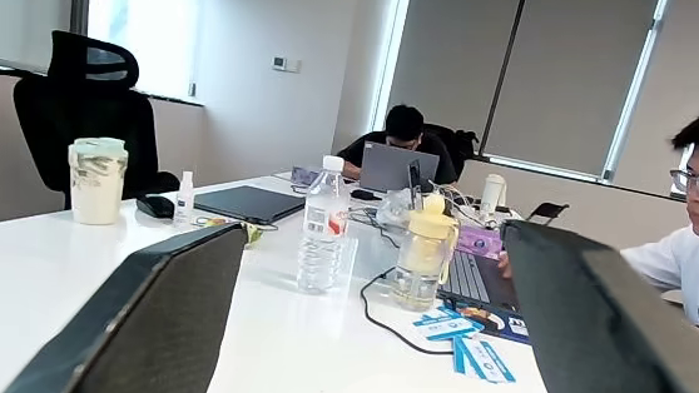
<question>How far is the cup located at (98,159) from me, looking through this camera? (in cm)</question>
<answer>64.9</answer>
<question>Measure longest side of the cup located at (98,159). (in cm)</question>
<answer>15.3</answer>
